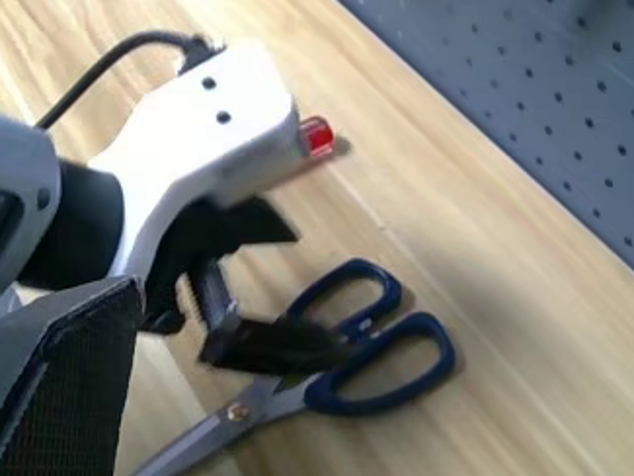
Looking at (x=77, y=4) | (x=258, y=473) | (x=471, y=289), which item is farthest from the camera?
(x=77, y=4)

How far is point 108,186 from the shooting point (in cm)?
27.7

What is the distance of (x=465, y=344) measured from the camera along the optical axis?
1.302 ft

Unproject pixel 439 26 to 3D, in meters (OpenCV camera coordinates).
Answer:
(0.079, -0.136, 0.494)

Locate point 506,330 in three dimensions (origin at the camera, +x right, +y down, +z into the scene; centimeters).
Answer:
(9.9, 4.8, 40.0)

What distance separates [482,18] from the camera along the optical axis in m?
0.452

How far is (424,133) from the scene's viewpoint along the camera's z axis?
49.4 centimetres

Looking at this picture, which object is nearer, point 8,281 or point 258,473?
point 8,281

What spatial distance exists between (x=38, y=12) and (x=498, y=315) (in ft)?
1.400

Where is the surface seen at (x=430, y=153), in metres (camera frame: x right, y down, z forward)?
(0.072, -0.053, 0.484)

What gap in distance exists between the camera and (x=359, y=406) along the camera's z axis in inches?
14.40

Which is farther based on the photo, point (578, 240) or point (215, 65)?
point (578, 240)

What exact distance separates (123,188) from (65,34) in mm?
353

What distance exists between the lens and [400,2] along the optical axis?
1.723ft

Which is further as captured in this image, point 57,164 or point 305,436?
point 305,436

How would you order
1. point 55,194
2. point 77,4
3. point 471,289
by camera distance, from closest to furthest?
point 55,194 → point 471,289 → point 77,4

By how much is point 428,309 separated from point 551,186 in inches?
4.73

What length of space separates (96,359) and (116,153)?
21.1 centimetres

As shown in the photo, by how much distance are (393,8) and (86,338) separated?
0.491m

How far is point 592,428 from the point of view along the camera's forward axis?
36.4 cm

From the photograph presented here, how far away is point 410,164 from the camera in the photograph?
478 millimetres

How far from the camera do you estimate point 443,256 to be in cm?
43.3

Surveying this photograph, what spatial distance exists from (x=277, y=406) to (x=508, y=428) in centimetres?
11.1
